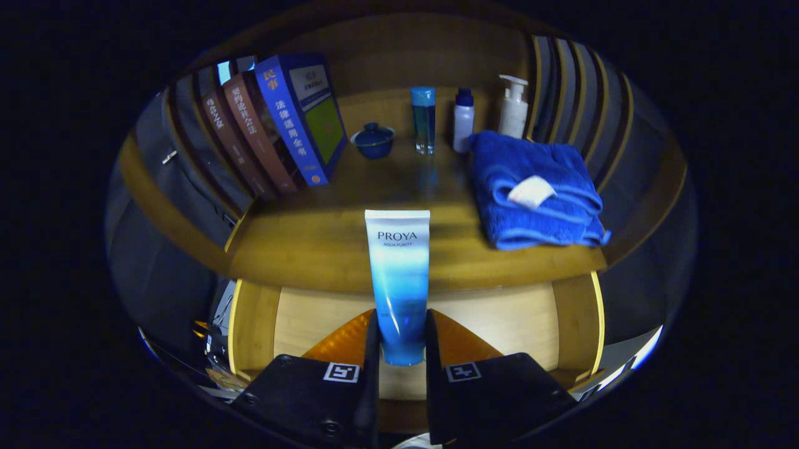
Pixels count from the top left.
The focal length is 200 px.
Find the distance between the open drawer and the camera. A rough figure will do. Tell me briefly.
About 26 cm.
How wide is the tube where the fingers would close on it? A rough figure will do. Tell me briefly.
3 cm
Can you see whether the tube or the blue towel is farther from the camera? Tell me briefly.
The blue towel is further away.
